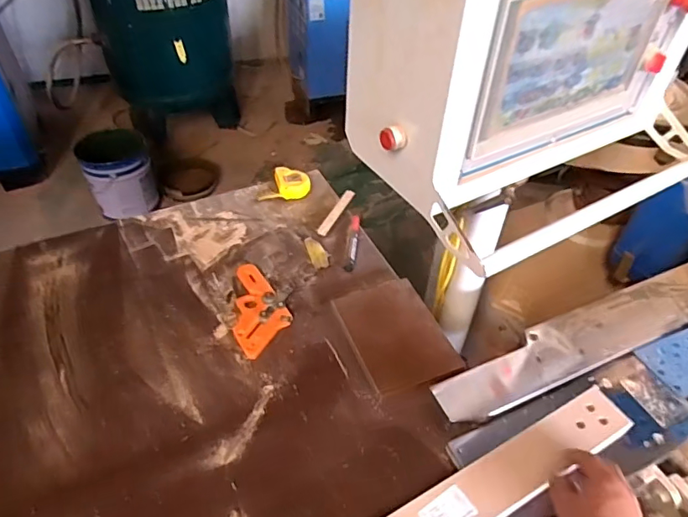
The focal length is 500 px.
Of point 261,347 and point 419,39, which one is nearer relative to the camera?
point 419,39

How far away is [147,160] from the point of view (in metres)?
2.10

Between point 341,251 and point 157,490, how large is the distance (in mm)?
473

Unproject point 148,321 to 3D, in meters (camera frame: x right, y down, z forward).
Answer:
(-0.311, 0.101, 0.799)

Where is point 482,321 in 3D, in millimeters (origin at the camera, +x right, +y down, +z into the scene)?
(341, 155, 1231)

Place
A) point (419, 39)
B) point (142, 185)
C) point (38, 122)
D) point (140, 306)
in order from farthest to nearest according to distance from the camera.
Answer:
point (38, 122) → point (142, 185) → point (140, 306) → point (419, 39)

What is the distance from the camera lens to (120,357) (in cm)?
75.6

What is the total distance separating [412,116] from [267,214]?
1.627 feet

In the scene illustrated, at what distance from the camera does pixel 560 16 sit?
501 mm

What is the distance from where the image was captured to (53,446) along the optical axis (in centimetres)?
65.0

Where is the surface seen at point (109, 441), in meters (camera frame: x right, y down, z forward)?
(-0.306, 0.238, 0.656)

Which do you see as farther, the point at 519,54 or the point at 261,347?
the point at 261,347

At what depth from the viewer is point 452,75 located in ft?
1.54

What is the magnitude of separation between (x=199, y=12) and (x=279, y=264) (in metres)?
1.88

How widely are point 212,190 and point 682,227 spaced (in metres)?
1.89

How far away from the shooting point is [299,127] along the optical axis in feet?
9.33

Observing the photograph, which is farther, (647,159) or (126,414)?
(647,159)

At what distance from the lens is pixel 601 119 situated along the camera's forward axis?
68.4cm

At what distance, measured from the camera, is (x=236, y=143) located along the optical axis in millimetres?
2513

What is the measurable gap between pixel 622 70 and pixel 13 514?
905 millimetres

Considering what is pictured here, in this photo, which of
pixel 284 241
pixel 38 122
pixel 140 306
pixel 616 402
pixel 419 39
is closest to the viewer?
pixel 419 39

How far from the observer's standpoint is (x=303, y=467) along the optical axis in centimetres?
64.8

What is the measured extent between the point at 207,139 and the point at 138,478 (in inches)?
83.85
